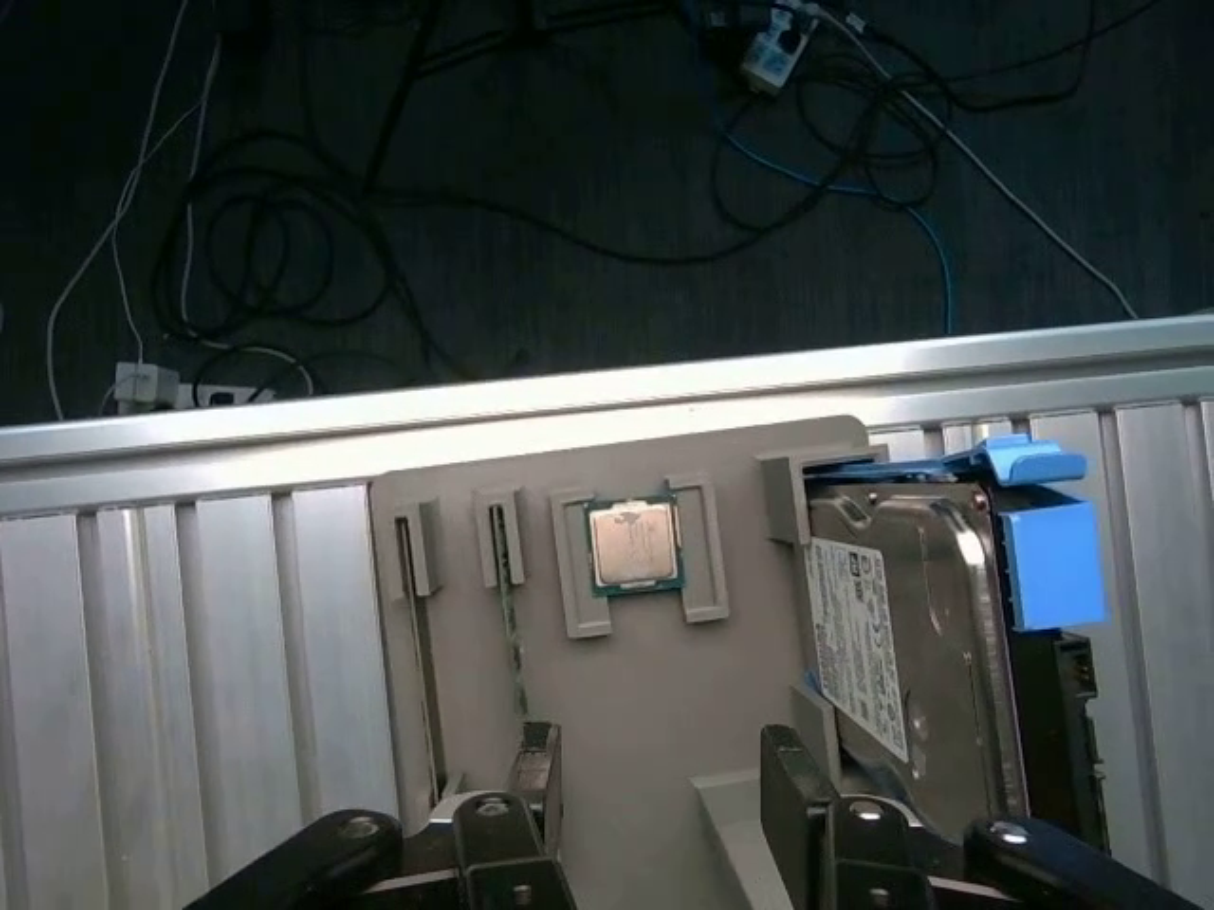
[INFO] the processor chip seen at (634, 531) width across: 3.5 cm
